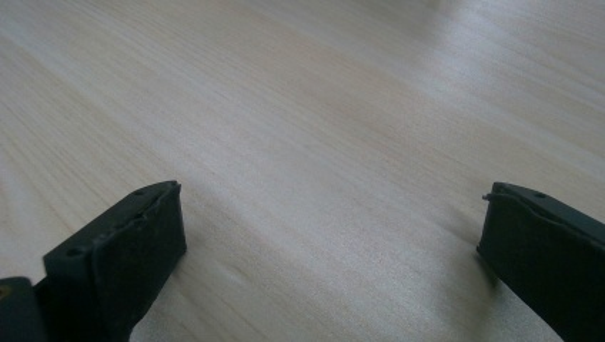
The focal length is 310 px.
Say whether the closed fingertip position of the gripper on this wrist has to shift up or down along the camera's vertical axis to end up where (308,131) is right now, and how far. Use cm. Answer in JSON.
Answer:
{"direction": "up", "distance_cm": 2.1}

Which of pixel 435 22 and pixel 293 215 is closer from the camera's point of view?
pixel 293 215

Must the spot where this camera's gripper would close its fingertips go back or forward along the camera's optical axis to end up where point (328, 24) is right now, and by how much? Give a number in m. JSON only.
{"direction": "forward", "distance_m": 0.033}

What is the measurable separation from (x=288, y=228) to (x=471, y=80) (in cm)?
9.9

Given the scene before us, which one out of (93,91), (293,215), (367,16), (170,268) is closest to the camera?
(170,268)

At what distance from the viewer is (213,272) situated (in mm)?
95

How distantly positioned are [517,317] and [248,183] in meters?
0.092

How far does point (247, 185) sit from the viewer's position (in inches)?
4.27

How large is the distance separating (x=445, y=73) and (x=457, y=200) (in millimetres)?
58

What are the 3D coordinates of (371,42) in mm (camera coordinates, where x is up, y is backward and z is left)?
(58, -140, -32)

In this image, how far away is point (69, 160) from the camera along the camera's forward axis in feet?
0.370

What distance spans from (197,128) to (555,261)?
11.3 cm

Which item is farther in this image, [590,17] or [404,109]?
[590,17]

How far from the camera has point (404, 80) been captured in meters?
0.130

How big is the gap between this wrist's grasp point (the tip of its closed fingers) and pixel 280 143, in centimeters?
2.4

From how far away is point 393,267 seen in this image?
0.096 metres

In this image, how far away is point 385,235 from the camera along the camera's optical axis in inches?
3.96

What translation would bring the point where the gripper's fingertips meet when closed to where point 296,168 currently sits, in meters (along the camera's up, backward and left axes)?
(0.007, 0.001, 0.011)

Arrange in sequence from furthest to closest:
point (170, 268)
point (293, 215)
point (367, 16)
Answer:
point (367, 16) → point (293, 215) → point (170, 268)

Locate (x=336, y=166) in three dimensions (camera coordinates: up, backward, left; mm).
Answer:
(2, -112, -12)

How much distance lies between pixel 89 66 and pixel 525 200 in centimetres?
16.5

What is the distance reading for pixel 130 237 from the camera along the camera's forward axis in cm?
6.3

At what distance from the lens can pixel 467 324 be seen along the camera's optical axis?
8.9 centimetres

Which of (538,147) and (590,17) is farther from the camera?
(590,17)

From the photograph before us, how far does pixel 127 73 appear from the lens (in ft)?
0.433

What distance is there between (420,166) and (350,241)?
0.127 ft

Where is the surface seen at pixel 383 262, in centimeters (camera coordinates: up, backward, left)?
(-2.9, -9.7, -2.5)
